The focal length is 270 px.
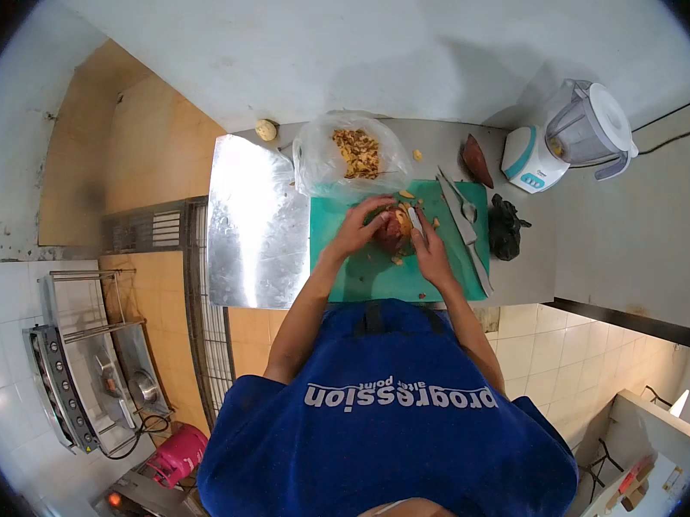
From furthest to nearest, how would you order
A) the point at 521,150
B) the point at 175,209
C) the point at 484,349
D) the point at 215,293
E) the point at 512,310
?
1. the point at 175,209
2. the point at 512,310
3. the point at 215,293
4. the point at 521,150
5. the point at 484,349

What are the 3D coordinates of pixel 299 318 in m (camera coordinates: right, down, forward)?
(-0.083, 0.109, 0.471)

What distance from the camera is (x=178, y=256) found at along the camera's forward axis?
1.538 metres

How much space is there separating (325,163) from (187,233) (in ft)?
4.662

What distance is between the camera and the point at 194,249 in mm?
1527

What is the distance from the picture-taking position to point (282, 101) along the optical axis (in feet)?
1.733

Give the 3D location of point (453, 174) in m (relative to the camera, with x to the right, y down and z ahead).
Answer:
(0.277, -0.217, 0.616)

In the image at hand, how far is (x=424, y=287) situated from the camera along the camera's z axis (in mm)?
619

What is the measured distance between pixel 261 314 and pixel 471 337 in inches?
52.77

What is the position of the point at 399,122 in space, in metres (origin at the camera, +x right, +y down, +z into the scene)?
(0.144, -0.364, 0.629)

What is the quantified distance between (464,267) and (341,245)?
311 mm

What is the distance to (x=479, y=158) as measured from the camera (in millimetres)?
568

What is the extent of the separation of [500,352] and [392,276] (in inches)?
50.00

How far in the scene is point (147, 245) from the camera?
1.651 m

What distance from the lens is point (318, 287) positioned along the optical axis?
0.501 metres

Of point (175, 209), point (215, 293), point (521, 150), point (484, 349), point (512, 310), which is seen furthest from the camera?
point (175, 209)

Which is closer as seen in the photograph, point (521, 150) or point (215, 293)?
point (521, 150)

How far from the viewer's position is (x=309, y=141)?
1.768 ft

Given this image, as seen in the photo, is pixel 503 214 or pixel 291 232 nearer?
pixel 503 214

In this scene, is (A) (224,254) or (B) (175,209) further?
(B) (175,209)

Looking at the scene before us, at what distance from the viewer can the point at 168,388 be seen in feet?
4.885

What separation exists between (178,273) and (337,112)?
1553 mm

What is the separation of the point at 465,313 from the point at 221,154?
75.9cm
